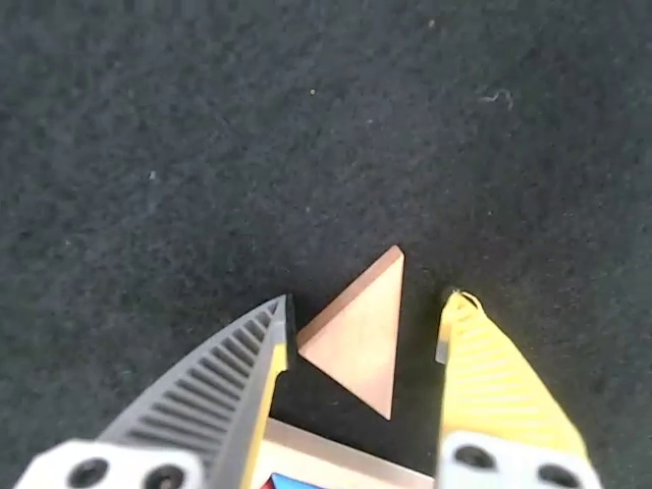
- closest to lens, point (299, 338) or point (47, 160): Point (47, 160).
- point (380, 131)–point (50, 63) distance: 77 millimeters.
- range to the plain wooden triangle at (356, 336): 131 millimeters.
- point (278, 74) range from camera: 110 millimeters.
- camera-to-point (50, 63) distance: 100 millimeters.
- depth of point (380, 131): 118 millimeters.
